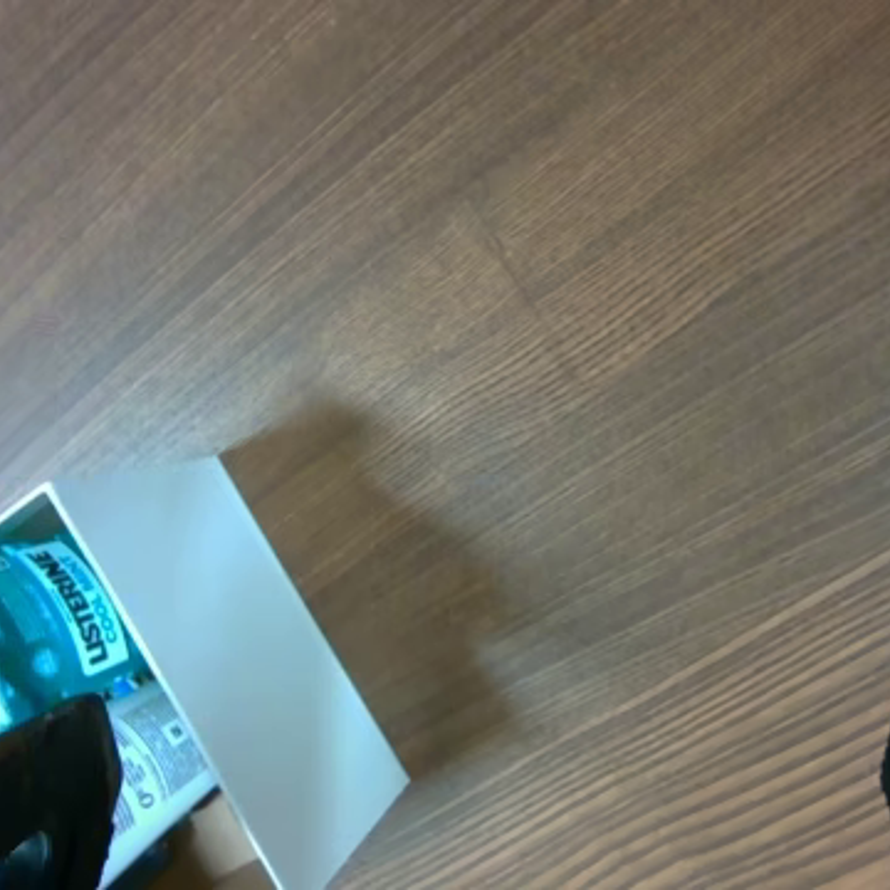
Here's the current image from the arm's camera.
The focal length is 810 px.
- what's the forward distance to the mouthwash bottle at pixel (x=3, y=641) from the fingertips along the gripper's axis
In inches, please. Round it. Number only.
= 6
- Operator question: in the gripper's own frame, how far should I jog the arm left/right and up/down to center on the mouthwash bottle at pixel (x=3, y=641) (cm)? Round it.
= 18 left, 10 down
